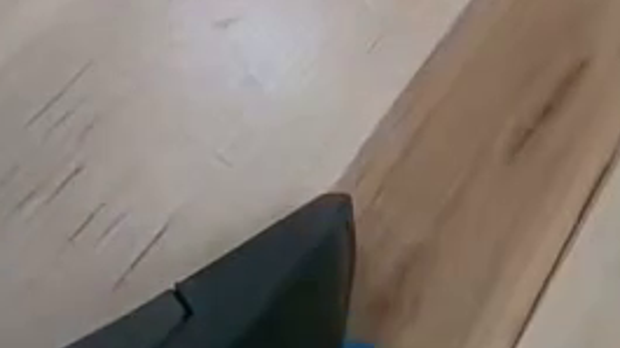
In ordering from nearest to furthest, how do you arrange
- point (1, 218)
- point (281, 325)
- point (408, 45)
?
point (281, 325) < point (1, 218) < point (408, 45)

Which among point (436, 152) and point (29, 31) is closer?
point (29, 31)

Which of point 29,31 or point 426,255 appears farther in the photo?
point 426,255

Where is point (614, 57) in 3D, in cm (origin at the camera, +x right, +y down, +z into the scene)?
(6.0, -2.3, 14.1)

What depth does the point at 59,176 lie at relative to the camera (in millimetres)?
106

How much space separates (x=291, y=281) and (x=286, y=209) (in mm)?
35

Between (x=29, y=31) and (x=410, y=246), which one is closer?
(x=29, y=31)

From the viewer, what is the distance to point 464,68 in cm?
12.8

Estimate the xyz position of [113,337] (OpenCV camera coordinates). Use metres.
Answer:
(-0.016, 0.014, 0.072)

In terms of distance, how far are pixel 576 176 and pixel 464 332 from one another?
3.7cm

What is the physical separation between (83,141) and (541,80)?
77mm

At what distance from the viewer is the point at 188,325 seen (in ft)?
0.239

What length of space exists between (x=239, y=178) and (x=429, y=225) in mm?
32

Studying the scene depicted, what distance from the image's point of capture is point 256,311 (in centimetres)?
7.5

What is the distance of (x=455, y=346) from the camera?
127 mm

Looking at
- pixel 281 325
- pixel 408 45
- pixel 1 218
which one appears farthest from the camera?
pixel 408 45

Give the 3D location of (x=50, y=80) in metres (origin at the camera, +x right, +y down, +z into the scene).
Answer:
(-0.032, -0.012, 0.105)

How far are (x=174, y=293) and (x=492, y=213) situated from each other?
0.220ft

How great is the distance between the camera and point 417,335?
12.5 cm

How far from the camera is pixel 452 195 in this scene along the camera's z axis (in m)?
0.127

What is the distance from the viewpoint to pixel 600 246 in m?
0.139

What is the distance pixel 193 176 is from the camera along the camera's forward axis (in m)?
0.112

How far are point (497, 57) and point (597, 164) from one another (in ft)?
0.100
